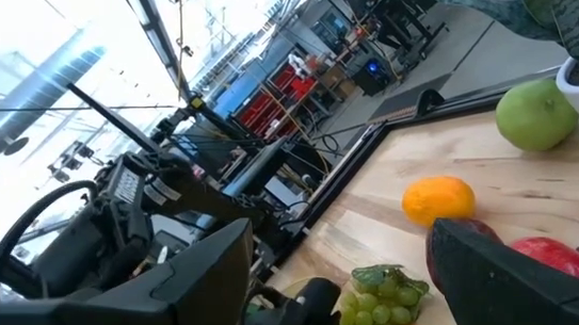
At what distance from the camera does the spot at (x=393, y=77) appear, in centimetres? about 487.9 centimetres
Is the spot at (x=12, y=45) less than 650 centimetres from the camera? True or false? true
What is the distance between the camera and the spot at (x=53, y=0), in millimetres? about 3306 millimetres
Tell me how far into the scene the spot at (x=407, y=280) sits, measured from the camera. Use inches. about 13.4 inches
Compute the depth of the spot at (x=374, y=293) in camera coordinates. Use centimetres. about 33.9 centimetres
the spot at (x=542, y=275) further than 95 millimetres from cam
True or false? false
